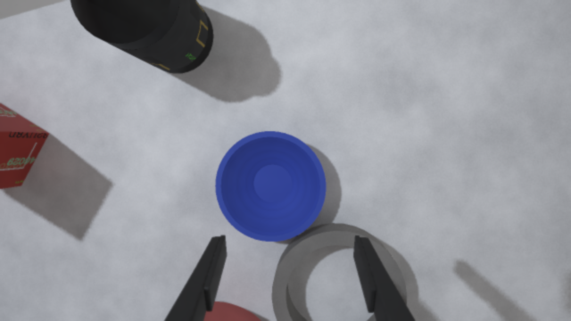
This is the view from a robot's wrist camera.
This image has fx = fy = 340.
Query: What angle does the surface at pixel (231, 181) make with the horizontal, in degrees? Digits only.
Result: 43
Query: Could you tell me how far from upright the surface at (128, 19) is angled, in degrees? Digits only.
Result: 35
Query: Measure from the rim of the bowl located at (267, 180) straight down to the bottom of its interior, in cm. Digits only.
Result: 2
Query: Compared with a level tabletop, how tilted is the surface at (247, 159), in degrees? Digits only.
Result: 41
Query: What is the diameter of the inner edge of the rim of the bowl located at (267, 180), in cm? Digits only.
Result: 7
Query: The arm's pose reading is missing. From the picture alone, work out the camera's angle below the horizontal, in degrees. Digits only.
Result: 85
